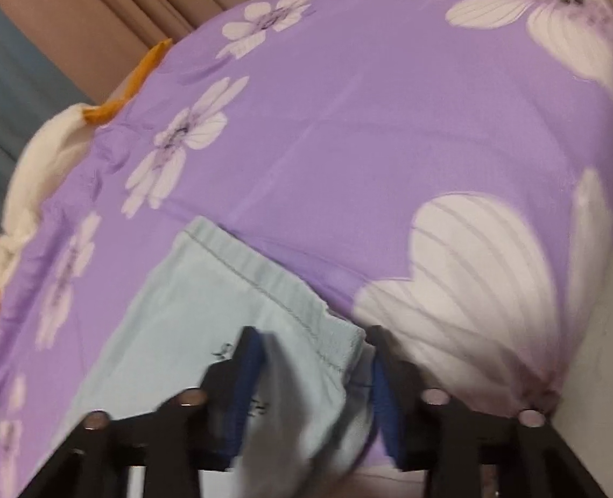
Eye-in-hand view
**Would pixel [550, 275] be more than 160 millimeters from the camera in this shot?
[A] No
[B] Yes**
[A]

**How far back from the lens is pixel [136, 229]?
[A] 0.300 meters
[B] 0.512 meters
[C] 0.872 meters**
[A]

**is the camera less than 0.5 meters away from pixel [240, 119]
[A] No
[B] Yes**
[B]

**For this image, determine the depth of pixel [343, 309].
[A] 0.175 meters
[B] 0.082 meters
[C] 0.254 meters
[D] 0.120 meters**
[D]

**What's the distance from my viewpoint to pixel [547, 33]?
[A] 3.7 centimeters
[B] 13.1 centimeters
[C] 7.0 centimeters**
[B]

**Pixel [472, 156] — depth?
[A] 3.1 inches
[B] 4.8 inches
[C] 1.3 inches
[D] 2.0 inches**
[B]

